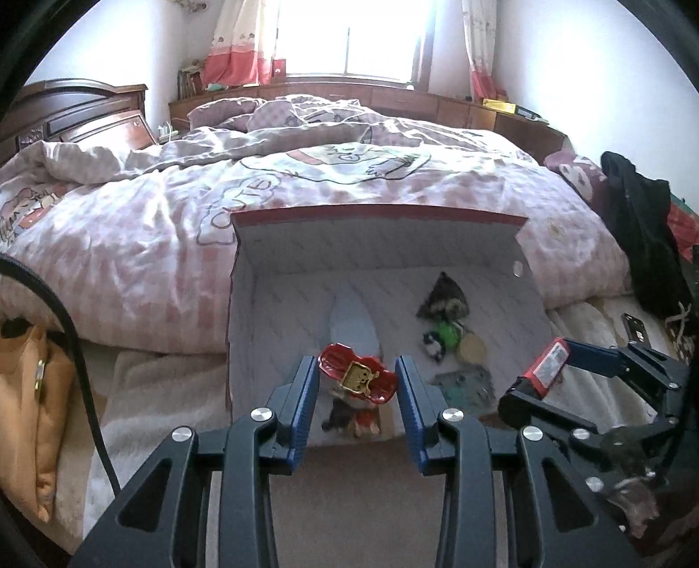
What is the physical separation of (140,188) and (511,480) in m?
0.506

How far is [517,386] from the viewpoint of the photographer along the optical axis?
0.113 metres

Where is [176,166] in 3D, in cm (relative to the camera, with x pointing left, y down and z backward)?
(31.5, -21.6, -39.0)

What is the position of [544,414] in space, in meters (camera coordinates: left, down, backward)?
(-0.087, 0.057, -0.088)

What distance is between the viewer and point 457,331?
23.4cm

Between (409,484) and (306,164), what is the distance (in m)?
0.404

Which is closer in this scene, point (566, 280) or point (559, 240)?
point (566, 280)

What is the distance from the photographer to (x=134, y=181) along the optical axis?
1.123 feet

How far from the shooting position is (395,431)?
196 mm

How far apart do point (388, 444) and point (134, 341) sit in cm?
26.9

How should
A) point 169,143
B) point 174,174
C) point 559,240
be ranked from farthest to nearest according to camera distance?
point 169,143 > point 174,174 > point 559,240

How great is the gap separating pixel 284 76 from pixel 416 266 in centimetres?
260.8

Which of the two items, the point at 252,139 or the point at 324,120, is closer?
the point at 252,139

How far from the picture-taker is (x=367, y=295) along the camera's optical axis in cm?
26.5

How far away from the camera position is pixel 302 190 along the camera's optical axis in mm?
322

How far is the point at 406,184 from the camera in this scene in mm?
361

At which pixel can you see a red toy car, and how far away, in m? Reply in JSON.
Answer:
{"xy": [356, 376], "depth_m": 0.113}

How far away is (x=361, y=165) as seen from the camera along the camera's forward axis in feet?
1.258
